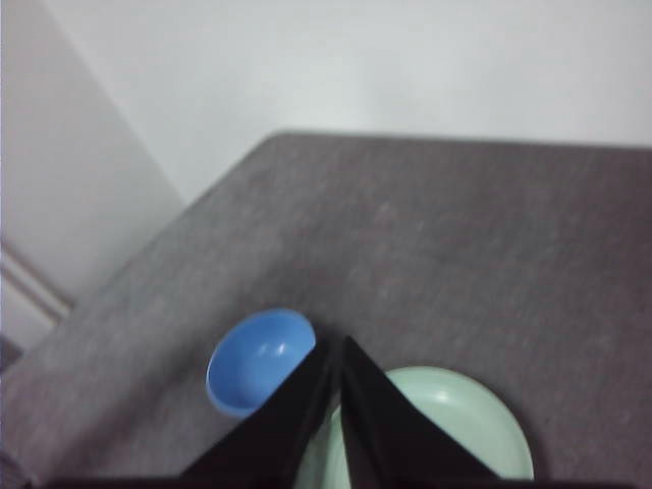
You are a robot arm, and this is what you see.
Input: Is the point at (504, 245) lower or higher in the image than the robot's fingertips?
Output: Higher
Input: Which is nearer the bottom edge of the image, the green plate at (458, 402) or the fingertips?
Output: The green plate at (458, 402)
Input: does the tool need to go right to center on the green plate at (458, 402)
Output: Yes
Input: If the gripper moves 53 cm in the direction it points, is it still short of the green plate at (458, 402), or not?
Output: No
